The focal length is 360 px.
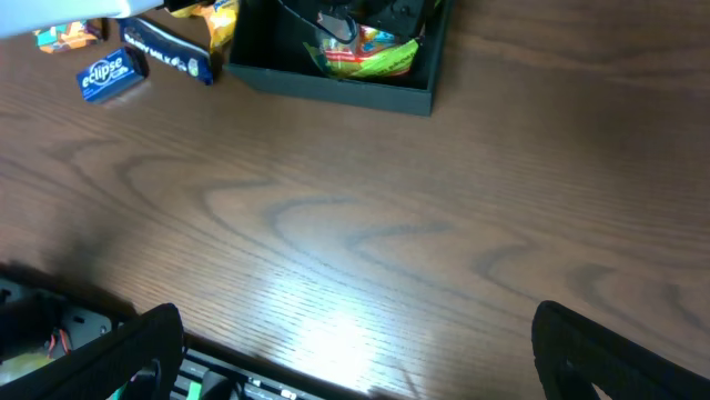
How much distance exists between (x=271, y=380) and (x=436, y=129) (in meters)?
0.323

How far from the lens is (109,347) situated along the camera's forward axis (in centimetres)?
6.9

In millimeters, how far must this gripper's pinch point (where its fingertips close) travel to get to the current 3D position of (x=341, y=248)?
303

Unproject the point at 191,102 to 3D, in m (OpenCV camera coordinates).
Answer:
(-0.196, -0.117, 0.437)

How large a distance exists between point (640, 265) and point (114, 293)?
23.10 inches

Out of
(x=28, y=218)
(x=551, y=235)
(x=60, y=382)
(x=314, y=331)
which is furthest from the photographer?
(x=28, y=218)

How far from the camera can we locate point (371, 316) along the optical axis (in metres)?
0.388

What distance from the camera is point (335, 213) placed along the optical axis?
1.310 feet

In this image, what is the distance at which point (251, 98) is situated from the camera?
0.423 metres

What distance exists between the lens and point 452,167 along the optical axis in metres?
0.379

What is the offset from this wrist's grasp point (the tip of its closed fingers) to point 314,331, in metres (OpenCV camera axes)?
(-0.041, 0.112, 0.304)

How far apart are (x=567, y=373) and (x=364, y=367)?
0.338 meters

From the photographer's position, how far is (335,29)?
12.83 inches

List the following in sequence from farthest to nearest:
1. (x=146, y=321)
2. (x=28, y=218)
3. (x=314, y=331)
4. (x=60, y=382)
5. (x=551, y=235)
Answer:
(x=28, y=218), (x=314, y=331), (x=551, y=235), (x=146, y=321), (x=60, y=382)

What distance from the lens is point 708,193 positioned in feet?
1.099

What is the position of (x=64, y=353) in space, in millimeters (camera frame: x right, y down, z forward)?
(-338, 183, 420)

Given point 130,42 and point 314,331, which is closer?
point 314,331

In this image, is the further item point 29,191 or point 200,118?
point 29,191

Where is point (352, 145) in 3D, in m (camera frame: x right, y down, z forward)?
(0.001, -0.059, 0.399)

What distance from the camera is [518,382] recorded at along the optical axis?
358 millimetres

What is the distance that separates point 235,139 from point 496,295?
336 millimetres

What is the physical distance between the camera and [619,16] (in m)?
0.355

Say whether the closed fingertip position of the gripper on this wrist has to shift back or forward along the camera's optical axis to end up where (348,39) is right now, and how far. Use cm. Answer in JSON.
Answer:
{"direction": "forward", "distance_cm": 23.7}

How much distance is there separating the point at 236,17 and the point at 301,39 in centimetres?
8.0

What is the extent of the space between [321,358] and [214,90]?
0.335m

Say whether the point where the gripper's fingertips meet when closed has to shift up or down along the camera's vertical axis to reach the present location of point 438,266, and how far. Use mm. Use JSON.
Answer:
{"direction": "down", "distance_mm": 36}

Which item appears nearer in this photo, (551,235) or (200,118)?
(551,235)
